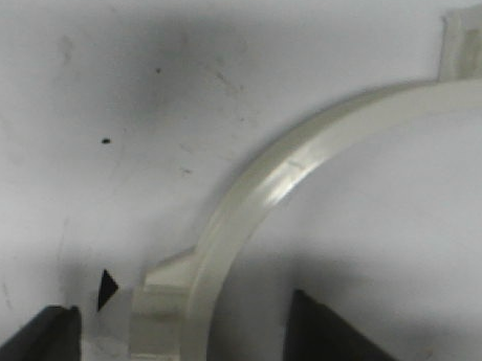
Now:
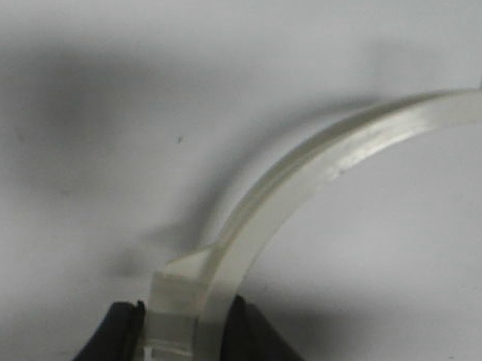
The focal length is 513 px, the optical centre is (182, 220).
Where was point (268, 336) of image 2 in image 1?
on the gripper
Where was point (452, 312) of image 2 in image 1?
out of view
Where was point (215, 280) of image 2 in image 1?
moved
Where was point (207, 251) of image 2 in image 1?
moved
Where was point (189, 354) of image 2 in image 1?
moved
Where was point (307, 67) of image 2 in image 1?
out of view
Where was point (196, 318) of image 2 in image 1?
moved
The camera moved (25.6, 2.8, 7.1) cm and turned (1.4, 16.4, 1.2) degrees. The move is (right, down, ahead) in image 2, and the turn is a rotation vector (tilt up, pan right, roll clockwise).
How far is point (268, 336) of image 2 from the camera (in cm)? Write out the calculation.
In image 1: it moves with the camera, so can't triangulate
Depth ≈ 10.4 cm
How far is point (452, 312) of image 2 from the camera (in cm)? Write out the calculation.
In image 1: out of view, so can't triangulate
Depth ≈ 17.9 cm
